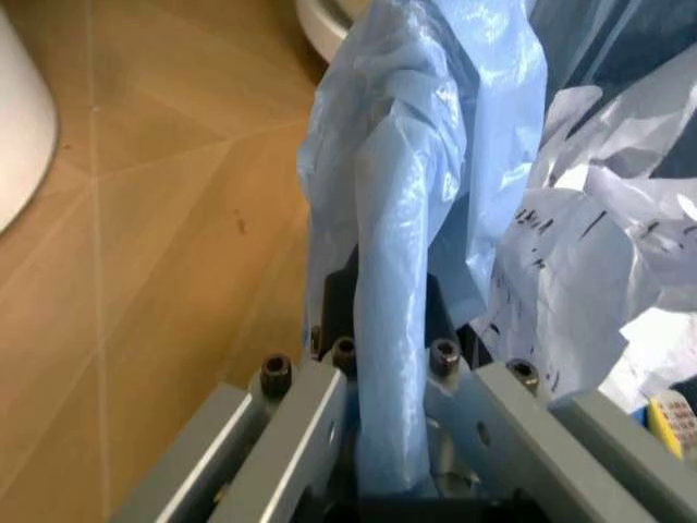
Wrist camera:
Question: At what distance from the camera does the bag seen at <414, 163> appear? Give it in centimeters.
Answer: 9.6 cm

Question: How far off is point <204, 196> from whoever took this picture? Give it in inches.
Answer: 20.2 in

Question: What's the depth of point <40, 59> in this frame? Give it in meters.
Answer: 0.584 m

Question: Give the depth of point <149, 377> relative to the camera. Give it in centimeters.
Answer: 41.8 cm

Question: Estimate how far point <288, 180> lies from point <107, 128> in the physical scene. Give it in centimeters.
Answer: 29.1 cm

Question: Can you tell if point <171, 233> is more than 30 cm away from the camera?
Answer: yes

